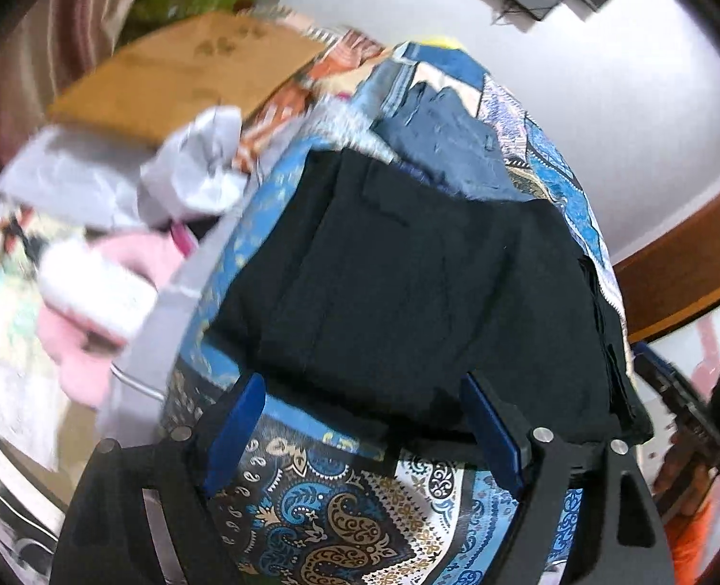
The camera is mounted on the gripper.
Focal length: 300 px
1. How far into the scene is the black pants at (x=408, y=285), counting from the camera?
Around 170 millimeters
2. From this vantage point, how far off is the patchwork bedspread at (x=341, y=529)?
Around 99 millimeters
3. Distance from camera to pixel (x=162, y=226) minus distance to pixel (x=144, y=312): what is it?
Around 52 millimeters
